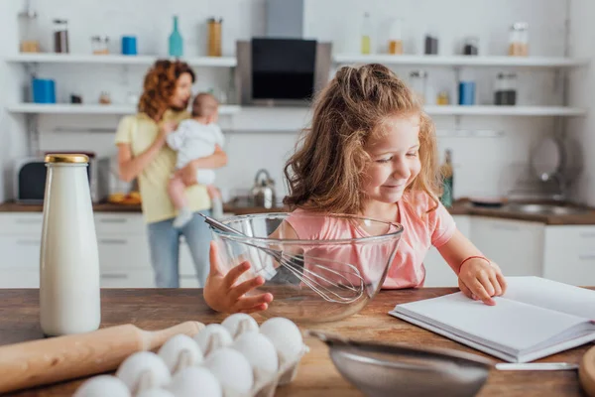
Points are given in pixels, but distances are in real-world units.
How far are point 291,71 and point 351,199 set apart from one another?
7.41 ft

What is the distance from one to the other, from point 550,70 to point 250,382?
372 centimetres

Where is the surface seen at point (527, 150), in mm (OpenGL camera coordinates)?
(1530, 320, -3740)

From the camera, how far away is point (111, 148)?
11.8 ft

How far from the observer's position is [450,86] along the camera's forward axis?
3658 mm

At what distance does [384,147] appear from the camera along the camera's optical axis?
1.17 m

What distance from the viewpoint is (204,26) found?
11.6 ft

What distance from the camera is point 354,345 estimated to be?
59 cm

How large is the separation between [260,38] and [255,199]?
0.95 m

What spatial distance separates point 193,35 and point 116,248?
1.43 meters

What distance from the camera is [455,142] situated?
373 centimetres

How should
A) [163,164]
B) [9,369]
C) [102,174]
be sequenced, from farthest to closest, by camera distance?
[102,174], [163,164], [9,369]

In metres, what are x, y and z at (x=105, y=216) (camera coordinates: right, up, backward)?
(-1.05, -0.10, -3.08)

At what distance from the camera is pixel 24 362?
620 mm

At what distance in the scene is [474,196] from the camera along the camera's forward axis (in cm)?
375

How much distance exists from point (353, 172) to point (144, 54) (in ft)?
8.93

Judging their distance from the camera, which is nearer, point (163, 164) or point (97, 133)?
point (163, 164)

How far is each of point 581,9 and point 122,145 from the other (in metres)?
2.88

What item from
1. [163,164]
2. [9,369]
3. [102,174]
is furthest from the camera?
[102,174]

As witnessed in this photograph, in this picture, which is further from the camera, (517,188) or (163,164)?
(517,188)

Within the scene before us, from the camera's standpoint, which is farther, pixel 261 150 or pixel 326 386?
pixel 261 150

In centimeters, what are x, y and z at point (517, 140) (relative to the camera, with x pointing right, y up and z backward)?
(146, 39, -373)

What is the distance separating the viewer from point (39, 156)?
11.5 feet
